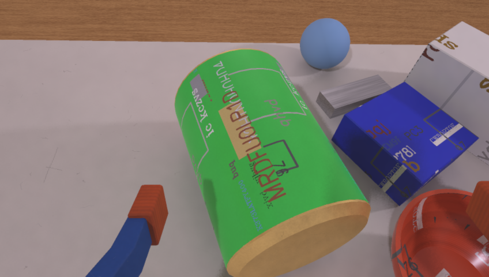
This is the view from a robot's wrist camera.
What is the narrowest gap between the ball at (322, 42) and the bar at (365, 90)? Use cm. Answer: 2 centimetres.
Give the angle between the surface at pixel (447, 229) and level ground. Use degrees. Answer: 45°.
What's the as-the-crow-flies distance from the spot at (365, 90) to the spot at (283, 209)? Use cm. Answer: 18 centimetres.
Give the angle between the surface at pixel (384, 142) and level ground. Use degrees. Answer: 0°.
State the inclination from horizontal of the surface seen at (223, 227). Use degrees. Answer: 72°.
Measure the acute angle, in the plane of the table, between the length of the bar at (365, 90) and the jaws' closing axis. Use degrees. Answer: 27°.
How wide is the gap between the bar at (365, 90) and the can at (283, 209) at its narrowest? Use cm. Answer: 5 centimetres.
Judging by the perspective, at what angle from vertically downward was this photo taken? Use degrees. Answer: 39°.
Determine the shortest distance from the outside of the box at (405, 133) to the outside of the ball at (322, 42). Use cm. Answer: 5 centimetres.
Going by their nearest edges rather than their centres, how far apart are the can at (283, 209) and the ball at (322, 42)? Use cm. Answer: 7 centimetres.
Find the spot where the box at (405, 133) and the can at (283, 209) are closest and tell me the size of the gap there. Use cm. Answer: 4 centimetres.
